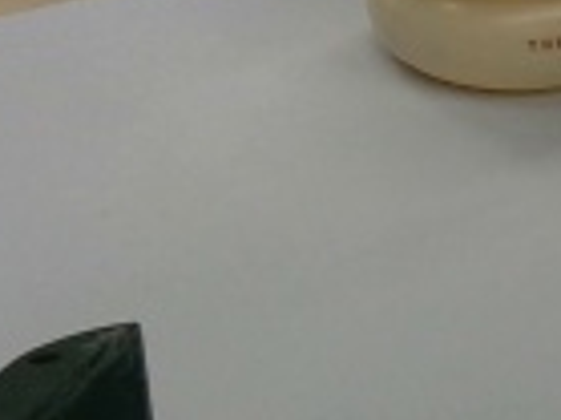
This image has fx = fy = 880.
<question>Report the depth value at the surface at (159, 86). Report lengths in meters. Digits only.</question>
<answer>0.328</answer>
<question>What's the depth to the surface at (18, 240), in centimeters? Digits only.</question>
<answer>26.0</answer>
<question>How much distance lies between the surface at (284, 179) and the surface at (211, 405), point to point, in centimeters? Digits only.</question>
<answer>9.0</answer>
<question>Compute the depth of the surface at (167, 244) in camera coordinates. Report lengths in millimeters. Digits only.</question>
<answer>249</answer>
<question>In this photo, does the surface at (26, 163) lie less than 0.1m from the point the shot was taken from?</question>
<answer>Nope.</answer>
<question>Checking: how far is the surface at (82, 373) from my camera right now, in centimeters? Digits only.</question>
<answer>8.5</answer>
